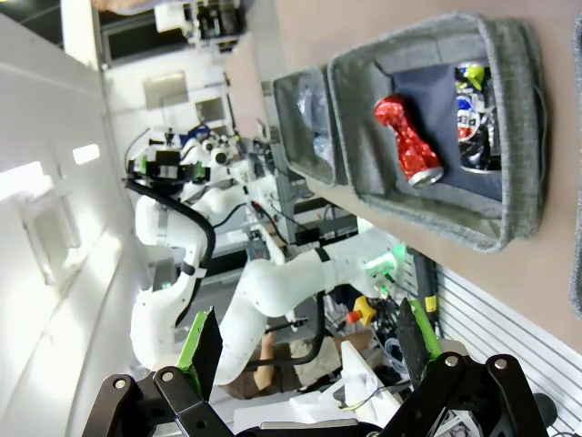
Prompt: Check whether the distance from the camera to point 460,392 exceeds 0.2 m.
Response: No.

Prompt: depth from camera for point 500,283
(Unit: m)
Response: 0.351

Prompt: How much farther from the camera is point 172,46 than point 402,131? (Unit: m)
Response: 4.049

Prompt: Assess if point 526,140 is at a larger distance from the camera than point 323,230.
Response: No.

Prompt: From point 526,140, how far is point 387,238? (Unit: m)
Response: 0.645

